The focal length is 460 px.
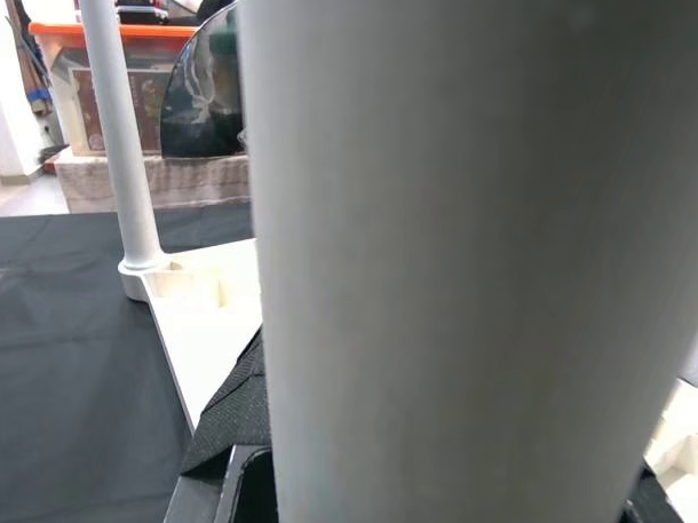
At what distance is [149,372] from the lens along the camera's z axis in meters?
0.396

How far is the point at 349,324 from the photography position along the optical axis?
48 millimetres

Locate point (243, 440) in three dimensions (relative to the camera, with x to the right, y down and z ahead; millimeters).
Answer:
(-15, 26, 68)

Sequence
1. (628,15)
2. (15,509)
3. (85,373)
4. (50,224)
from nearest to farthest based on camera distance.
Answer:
(628,15) → (15,509) → (85,373) → (50,224)

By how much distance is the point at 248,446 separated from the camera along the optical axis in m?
0.067

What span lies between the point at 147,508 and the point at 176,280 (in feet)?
0.796

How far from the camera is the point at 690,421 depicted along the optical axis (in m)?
0.328

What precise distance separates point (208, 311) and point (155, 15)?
834 millimetres

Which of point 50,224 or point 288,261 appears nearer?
point 288,261

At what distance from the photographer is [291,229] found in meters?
0.048

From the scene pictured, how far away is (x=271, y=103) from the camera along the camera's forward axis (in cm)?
4.4

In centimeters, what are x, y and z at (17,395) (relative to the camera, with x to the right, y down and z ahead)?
(-26.3, 10.6, 36.6)

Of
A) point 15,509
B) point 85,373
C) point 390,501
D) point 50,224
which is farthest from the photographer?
point 50,224

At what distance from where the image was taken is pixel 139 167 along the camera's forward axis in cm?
45.5

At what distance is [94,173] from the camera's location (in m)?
1.003

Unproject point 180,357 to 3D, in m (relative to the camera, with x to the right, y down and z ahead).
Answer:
(-0.137, 0.078, 0.376)

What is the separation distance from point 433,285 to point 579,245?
0.014 m

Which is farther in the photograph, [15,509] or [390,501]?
[15,509]

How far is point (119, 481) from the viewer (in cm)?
30.2

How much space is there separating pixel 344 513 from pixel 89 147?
1148 mm

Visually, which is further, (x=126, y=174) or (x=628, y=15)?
(x=126, y=174)

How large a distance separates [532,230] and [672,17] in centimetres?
1.9
